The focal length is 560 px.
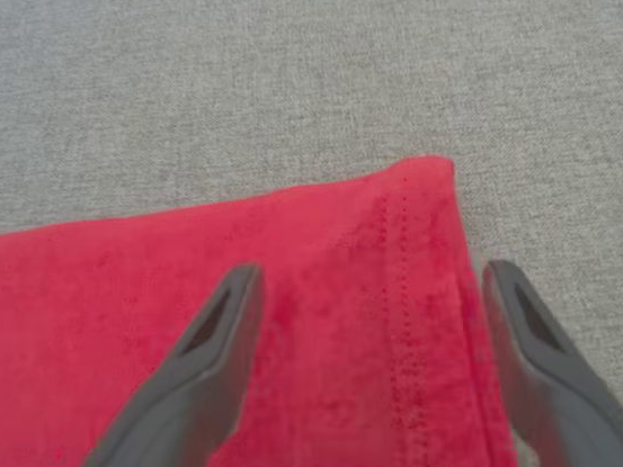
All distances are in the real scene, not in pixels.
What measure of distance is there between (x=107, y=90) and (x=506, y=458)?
156mm

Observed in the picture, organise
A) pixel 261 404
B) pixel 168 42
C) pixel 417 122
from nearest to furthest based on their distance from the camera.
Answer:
pixel 261 404 < pixel 417 122 < pixel 168 42

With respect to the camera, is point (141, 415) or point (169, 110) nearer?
point (141, 415)

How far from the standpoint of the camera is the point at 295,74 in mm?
176

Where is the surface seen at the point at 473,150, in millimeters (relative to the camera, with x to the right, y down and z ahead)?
(46, -24, 152)

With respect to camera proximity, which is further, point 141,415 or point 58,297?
point 58,297

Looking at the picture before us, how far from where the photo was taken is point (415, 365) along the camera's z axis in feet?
0.406

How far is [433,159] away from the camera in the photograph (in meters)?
0.146

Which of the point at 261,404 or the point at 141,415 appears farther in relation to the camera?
the point at 261,404

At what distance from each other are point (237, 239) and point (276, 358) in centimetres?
3.3

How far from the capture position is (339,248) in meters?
0.141

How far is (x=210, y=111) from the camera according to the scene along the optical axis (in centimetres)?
17.3

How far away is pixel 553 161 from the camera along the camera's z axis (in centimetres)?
14.6

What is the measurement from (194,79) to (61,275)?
7.3 cm

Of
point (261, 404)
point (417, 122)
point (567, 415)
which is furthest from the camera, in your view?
point (417, 122)

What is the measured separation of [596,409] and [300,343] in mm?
76

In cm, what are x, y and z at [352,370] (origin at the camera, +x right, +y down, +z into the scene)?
(0.9, 3.2, 12.6)

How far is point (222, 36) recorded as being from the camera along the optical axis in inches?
7.46

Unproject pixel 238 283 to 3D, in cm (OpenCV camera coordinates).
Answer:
(-1.4, 0.9, 10.7)

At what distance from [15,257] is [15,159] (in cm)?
3.7

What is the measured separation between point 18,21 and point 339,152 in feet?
0.429

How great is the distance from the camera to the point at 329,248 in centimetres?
14.1

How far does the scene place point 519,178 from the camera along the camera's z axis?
14.5 cm
